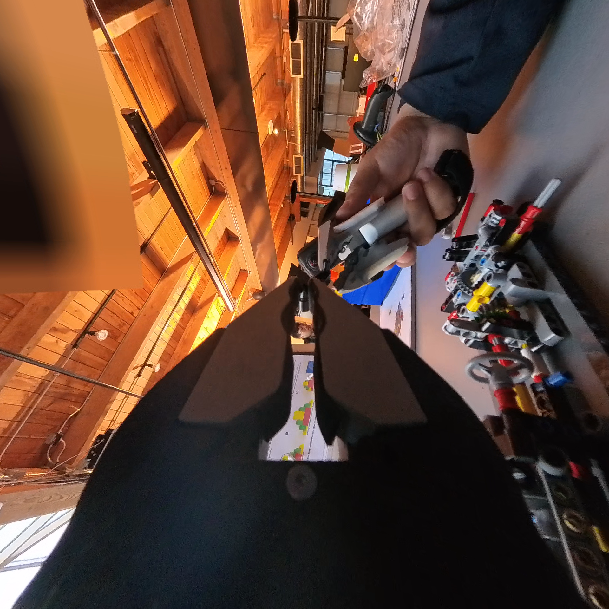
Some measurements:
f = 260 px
point (x=546, y=225) depth (from camera)	0.16 m.
point (x=196, y=404) depth (from camera)	0.07 m.
point (x=58, y=396) depth (from camera)	2.70 m.
point (x=83, y=484) depth (from camera)	2.55 m.
point (x=547, y=413) depth (from camera)	0.10 m.
point (x=336, y=150) depth (from camera)	3.30 m.
